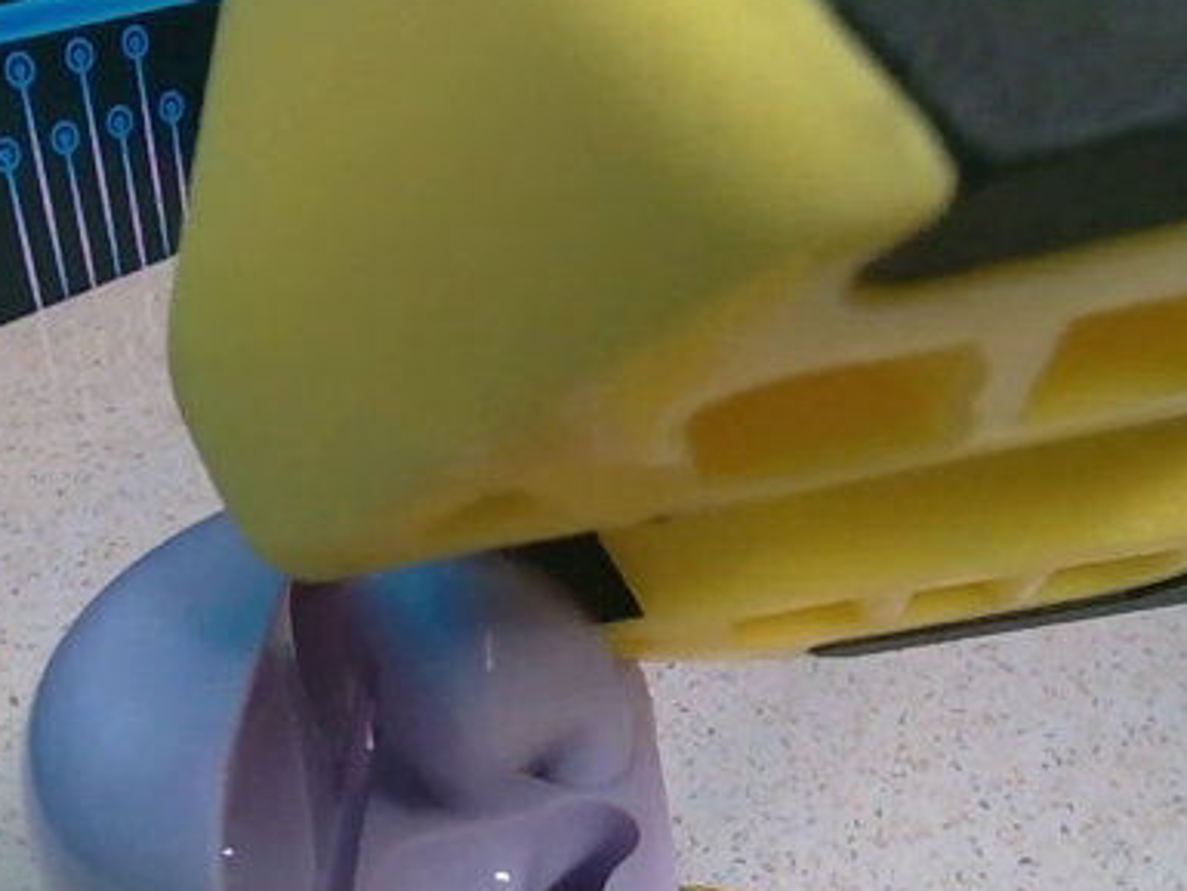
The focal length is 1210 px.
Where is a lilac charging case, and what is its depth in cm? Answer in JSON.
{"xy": [365, 803], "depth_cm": 7.7}
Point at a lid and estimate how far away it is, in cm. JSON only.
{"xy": [186, 756], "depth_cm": 5.9}
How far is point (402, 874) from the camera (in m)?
0.071
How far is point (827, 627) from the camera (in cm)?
9.0
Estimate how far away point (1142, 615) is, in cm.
45.6
